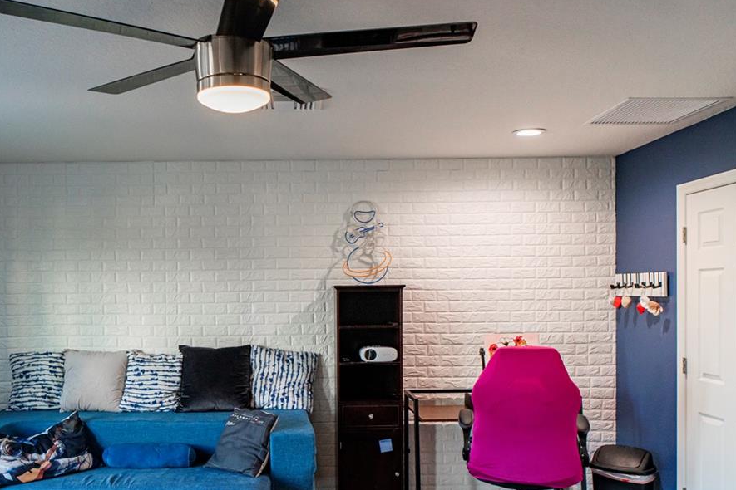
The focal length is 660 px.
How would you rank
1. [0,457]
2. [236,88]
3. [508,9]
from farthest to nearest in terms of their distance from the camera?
1. [0,457]
2. [508,9]
3. [236,88]

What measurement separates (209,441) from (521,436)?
1.87 metres

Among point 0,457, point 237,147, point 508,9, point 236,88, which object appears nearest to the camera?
point 236,88

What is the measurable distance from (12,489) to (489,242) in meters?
3.52

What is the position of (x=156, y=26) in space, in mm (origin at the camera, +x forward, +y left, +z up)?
(2321, 747, 762)

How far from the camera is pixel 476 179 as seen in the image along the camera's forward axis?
495 centimetres

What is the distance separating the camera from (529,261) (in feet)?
16.2

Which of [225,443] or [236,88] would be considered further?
[225,443]

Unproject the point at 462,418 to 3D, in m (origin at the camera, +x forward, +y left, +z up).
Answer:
(3.95, -0.56, -1.05)

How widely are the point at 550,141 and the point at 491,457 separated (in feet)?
6.74

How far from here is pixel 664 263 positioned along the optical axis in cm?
433

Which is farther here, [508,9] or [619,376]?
[619,376]

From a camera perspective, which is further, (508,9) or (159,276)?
(159,276)

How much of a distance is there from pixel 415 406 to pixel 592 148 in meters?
2.12

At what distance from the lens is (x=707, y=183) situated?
3.93 metres

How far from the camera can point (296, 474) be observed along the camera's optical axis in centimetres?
377

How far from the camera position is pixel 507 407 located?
11.7ft

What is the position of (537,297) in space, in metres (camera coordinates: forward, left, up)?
(4.94, -1.21, -0.40)

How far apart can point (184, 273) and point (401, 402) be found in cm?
180

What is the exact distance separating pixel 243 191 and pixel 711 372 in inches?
123

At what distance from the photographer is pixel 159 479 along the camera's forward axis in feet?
11.3

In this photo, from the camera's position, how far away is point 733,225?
3.73 metres

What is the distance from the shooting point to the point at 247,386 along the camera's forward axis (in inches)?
174
